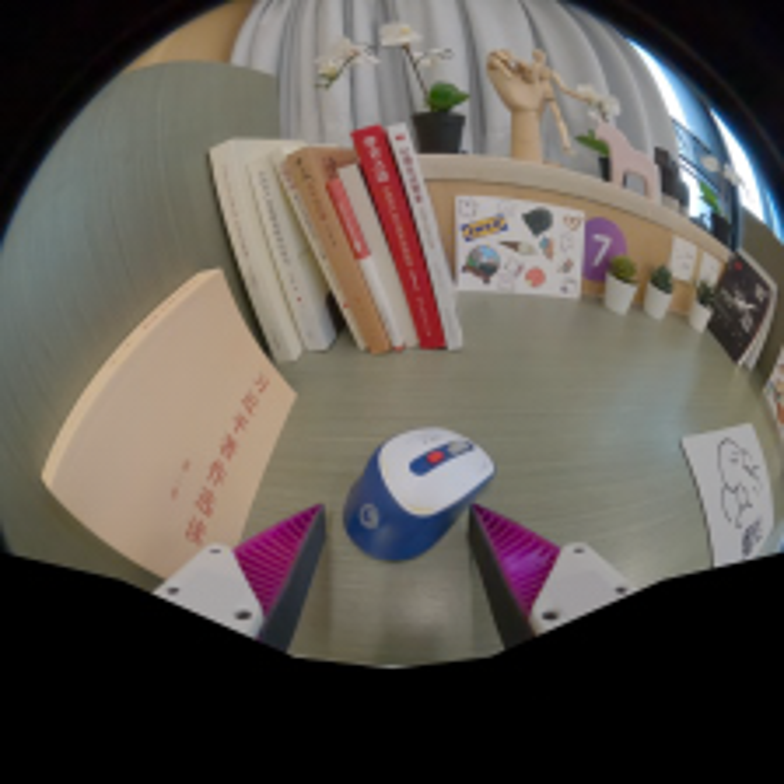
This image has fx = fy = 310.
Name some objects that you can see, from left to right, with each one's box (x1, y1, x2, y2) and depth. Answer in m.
- beige book: [42, 270, 294, 578], 0.148 m
- white book: [210, 140, 301, 364], 0.233 m
- white book: [248, 140, 336, 350], 0.298 m
- white book: [270, 140, 368, 350], 0.196 m
- brown book: [287, 147, 392, 354], 0.205 m
- white book: [340, 164, 420, 346], 0.220 m
- blue and white mouse: [343, 427, 494, 560], 0.173 m
- red book: [350, 126, 444, 350], 0.207 m
- white book: [385, 122, 462, 350], 0.198 m
- sticker sheet: [455, 196, 584, 298], 0.394 m
- small potted plant: [606, 256, 637, 315], 0.354 m

